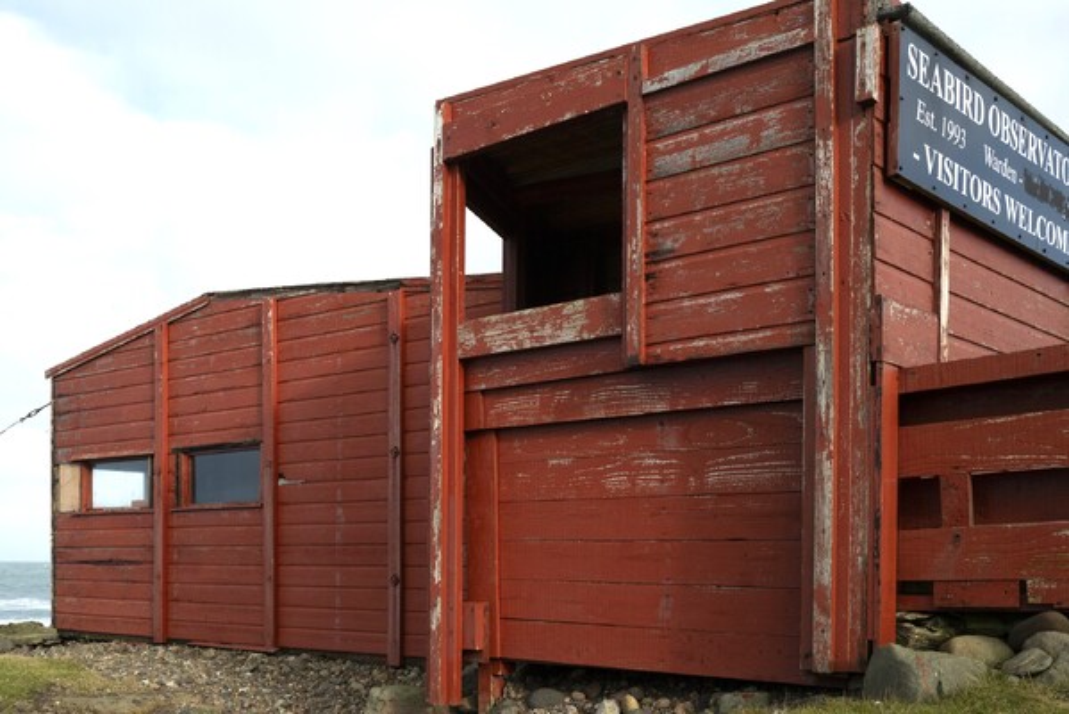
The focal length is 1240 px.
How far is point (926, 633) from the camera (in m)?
5.785
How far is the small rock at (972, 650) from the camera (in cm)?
552.0
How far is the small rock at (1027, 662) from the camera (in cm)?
521.5
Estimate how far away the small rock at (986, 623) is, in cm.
568.8
